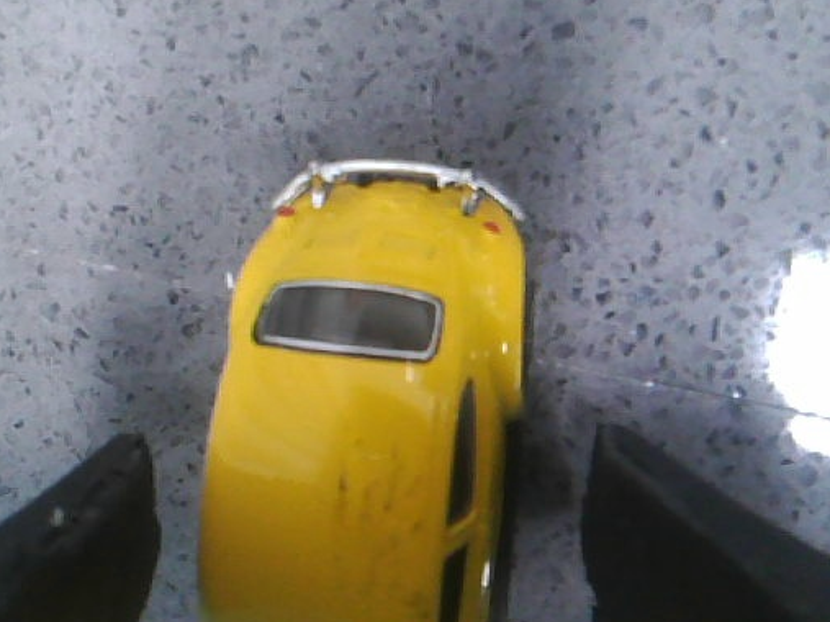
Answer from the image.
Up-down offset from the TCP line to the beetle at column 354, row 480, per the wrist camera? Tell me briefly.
Approximately 1.4 cm up.
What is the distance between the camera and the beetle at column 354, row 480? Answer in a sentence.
That's 10.2 cm.
